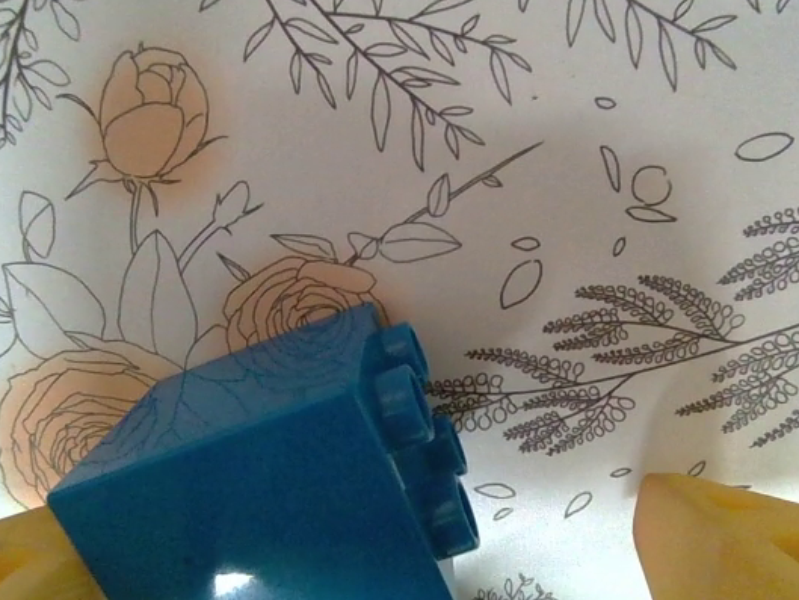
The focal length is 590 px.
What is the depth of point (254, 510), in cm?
6.5
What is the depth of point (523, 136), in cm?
8.5
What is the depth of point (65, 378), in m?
0.096
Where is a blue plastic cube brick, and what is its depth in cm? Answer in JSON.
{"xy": [275, 501], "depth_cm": 6.5}
